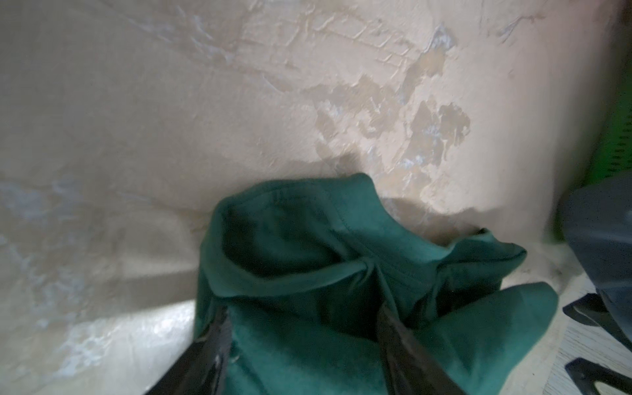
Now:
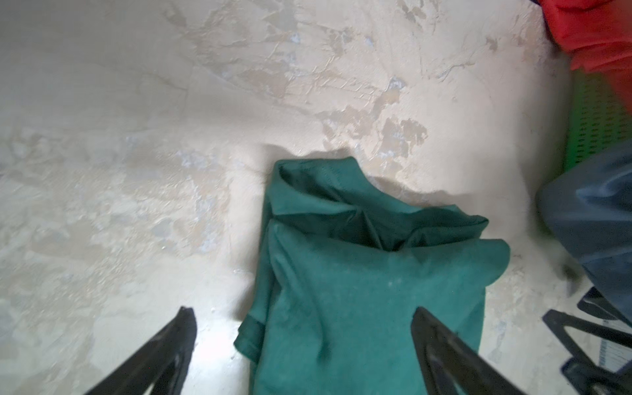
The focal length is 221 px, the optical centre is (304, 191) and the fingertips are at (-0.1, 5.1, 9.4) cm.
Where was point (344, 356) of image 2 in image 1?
out of view
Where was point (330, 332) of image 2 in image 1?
out of view
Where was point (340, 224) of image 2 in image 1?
[339, 291]
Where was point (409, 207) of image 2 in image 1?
[440, 248]
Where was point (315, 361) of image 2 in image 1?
out of view
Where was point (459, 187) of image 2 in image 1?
[490, 201]
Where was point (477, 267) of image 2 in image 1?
[527, 338]
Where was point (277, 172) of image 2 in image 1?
[220, 226]
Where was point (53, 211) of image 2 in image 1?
out of view
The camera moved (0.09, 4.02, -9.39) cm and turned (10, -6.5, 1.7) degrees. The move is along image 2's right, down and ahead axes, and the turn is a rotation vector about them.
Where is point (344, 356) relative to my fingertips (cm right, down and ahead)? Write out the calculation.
Match in image 1: out of view, so can't triangulate
Depth by eye ~ 17.1 cm
Right of the camera ~ 3.1 cm
Down from the camera ~ 12.0 cm
From the fingertips = (right, down, depth) - fingertips = (3.1, 12.0, 17.1) - (-0.1, 5.1, 9.4) = (3.2, 6.9, 7.7) cm
Is that point where the fingertips would close? no
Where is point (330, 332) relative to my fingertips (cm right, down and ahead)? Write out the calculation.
Match in image 1: out of view, so can't triangulate
Depth by eye ~ 16.8 cm
Right of the camera ~ 2.0 cm
Down from the camera ~ 10.1 cm
From the fingertips = (right, down, depth) - fingertips = (2.0, 10.1, 16.8) - (-0.1, 5.1, 9.4) = (2.1, 5.0, 7.4) cm
Is that point where the fingertips would close? no
